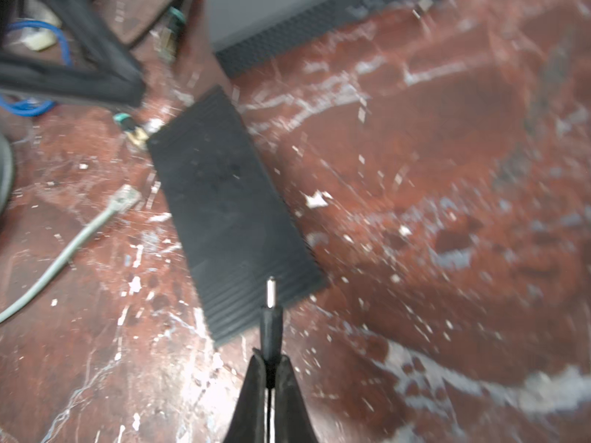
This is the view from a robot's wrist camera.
distance point (0,289) and point (508,240)
(a) 38.5 cm (b) 166.4 cm (c) 80.1 cm
(a) 38.5 cm
Depth of point (380,62) from the viewer?
(a) 8.4 cm (b) 17.2 cm (c) 2.0 cm (d) 4.1 cm
(b) 17.2 cm
I need to know which of the black barrel plug seen at (270,318) and point (508,240) is farther from the camera.
(a) the black barrel plug seen at (270,318) (b) point (508,240)
(b) point (508,240)
With point (526,185) as zero, what's the depth of point (0,289)?
(a) 6.0 cm (b) 8.9 cm (c) 4.1 cm (d) 13.1 cm
(a) 6.0 cm
Find the depth of point (114,63).
(a) 8.7 cm (b) 40.3 cm (c) 14.5 cm (d) 24.1 cm
(a) 8.7 cm
What's the camera's distance to point (516,403)?
(a) 7.5 cm (b) 12.1 cm (c) 4.6 cm
(b) 12.1 cm
Less than 6.3 cm from the camera: is that where point (467,356) is?
(a) Yes (b) No
(b) No
